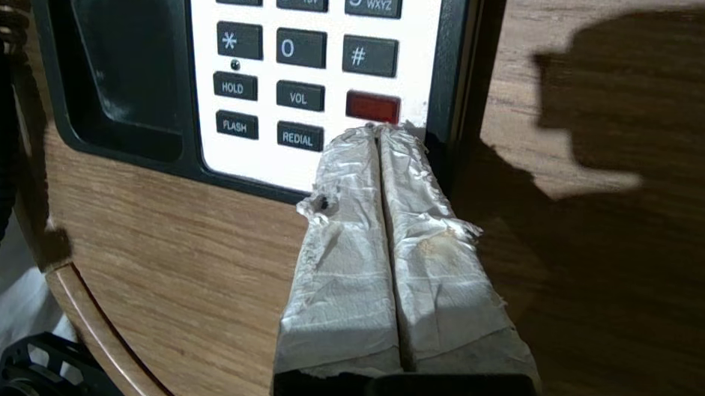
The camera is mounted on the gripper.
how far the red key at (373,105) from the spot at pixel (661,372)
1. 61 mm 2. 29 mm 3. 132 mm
3
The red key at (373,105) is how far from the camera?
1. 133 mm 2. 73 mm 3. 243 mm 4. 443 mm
1
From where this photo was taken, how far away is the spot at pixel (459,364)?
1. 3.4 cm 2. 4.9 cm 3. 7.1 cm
3
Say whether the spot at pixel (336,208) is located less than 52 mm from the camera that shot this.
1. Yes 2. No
2
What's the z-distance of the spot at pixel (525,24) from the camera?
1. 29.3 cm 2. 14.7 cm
2
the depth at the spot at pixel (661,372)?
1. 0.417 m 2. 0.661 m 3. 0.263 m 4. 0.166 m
4
